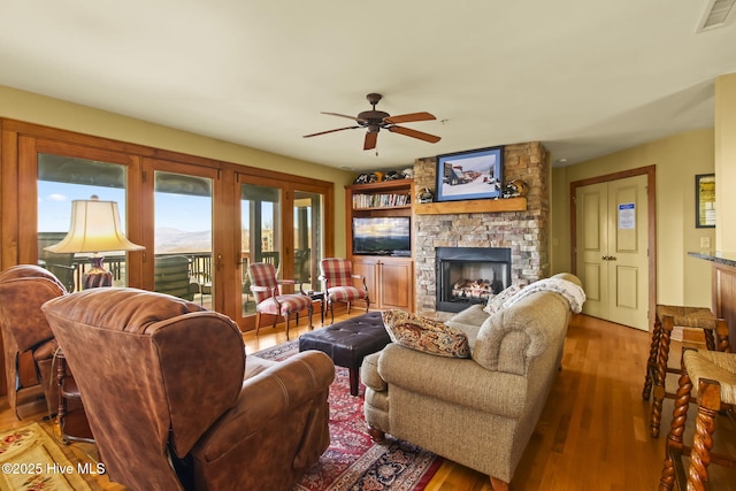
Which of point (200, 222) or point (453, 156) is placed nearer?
point (200, 222)

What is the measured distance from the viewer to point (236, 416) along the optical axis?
3.90 ft

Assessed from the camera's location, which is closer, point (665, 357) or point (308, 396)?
point (308, 396)

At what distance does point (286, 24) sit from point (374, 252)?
414cm

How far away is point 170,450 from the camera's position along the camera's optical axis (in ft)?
3.76

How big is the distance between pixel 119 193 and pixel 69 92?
940 mm

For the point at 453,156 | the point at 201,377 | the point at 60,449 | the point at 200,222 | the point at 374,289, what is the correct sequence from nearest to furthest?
the point at 201,377 < the point at 60,449 < the point at 200,222 < the point at 453,156 < the point at 374,289

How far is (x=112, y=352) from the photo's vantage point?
1081mm

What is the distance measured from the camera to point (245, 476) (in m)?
1.27

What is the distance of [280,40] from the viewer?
204cm

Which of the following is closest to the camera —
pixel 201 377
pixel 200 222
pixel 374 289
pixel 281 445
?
pixel 201 377

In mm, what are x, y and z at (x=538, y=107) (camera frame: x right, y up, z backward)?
(1554, 1256, -3100)

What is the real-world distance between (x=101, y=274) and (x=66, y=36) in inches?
60.0

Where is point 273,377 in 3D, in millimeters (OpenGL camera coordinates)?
(-386, -539, -1387)

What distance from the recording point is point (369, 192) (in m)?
6.15

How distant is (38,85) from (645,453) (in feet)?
15.8

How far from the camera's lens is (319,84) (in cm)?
260

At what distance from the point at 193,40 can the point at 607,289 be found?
560cm

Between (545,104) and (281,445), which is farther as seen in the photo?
(545,104)

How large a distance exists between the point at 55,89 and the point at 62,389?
90.2 inches

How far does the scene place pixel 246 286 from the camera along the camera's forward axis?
454 centimetres

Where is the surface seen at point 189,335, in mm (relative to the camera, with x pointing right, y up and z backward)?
(-543, -272, -1034)

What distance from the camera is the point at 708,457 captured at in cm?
125
